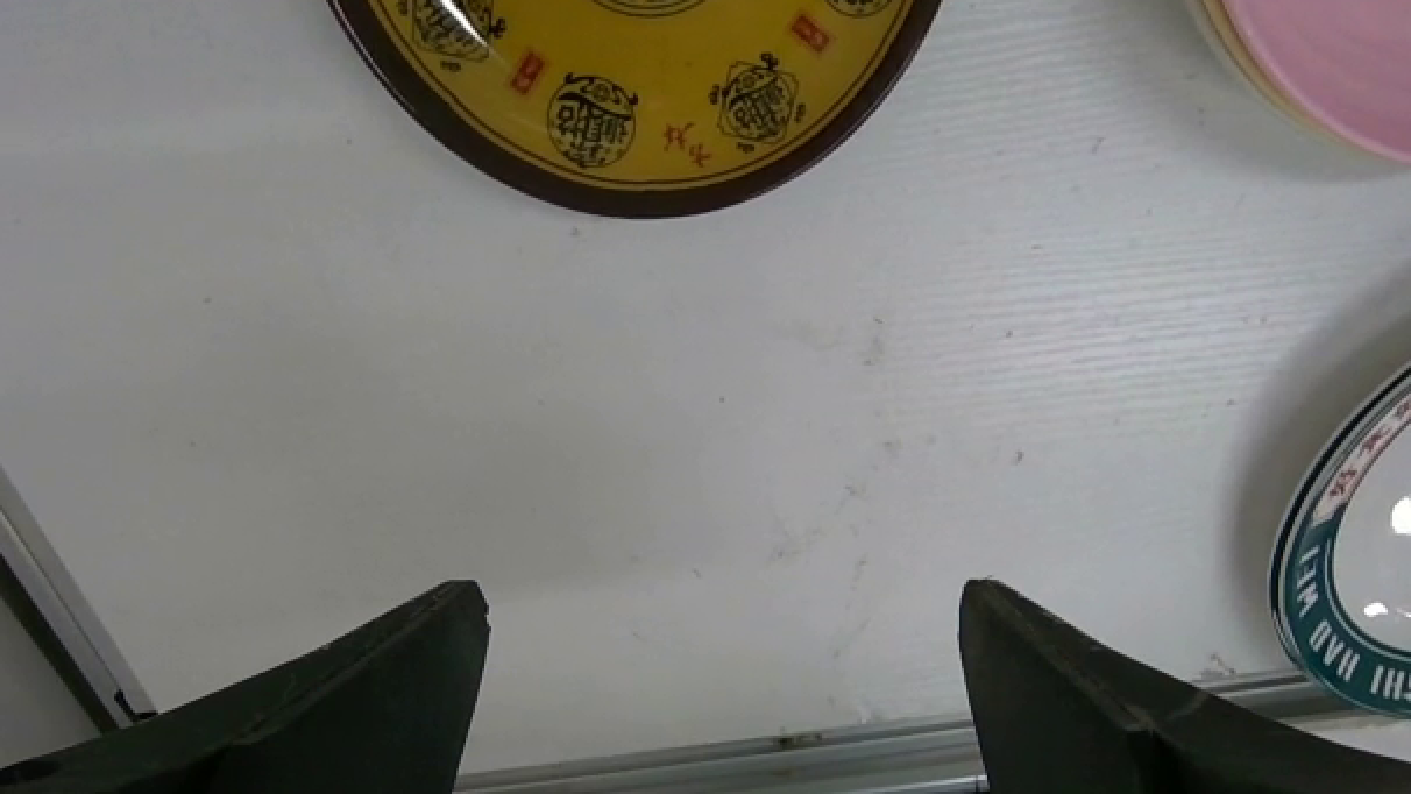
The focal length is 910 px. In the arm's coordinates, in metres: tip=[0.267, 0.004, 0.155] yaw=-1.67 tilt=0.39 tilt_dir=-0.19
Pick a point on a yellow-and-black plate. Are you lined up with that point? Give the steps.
Yellow-and-black plate: pixel (634, 73)
Where the gripper would land: (714, 323)
Offset right in the image: about -0.019 m
Offset up in the image: about 0.070 m
Image right, in the arm's axes = (cos(yaw), sin(yaw)) = (cos(-1.67), sin(-1.67)) = (-0.099, -0.995)
Image up, in the arm's axes = (-sin(yaw), cos(yaw)) = (0.995, -0.099)
Move = offset right * image right + offset up * image up = -0.019 * (-0.099, -0.995) + 0.070 * (0.995, -0.099) = (0.072, 0.012) m
Goal = tip + move = (0.267, 0.004) + (0.072, 0.012) = (0.339, 0.016) m
Length of the move = sqrt(0.072^2 + 0.012^2) = 0.073 m
Lined up (within 0.02 m)? 0.073 >= 0.02, so no
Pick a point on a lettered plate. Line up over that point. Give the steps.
Lettered plate: pixel (1379, 580)
Where the gripper would land: (714, 323)
Offset right in the image: about 0.249 m
Offset up in the image: about -0.106 m
Image right, in the arm's axes = (cos(yaw), sin(yaw)) = (cos(-1.67), sin(-1.67)) = (-0.099, -0.995)
Image up, in the arm's axes = (-sin(yaw), cos(yaw)) = (0.995, -0.099)
Move = offset right * image right + offset up * image up = 0.249 * (-0.099, -0.995) + (-0.106) * (0.995, -0.099) = (-0.130, -0.237) m
Goal = tip + move = (0.267, 0.004) + (-0.130, -0.237) = (0.137, -0.233) m
Length of the move = sqrt((-0.130)^2 + (-0.237)^2) = 0.270 m
Lined up to begin with (within 0.02 m)? 0.270 >= 0.02, so no
